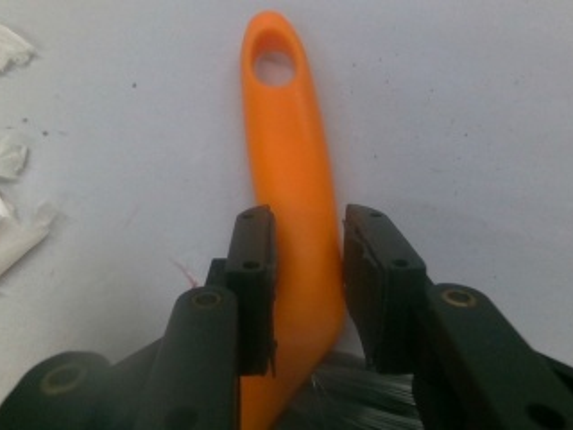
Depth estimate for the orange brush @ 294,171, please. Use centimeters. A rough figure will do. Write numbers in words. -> Ten centimetres.
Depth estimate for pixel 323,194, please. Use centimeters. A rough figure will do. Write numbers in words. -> Ten centimetres.
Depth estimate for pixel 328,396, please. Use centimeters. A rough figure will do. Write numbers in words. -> Nine centimetres.
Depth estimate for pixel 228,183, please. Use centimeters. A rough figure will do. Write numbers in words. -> Thirteen centimetres.
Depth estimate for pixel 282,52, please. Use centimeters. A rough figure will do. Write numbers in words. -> Fourteen centimetres.
